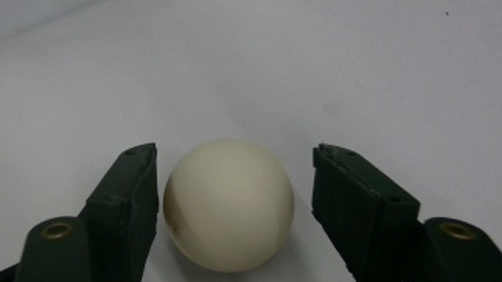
would the cream-coloured ball located at (228, 193) be more than 0.02 m across

Yes.

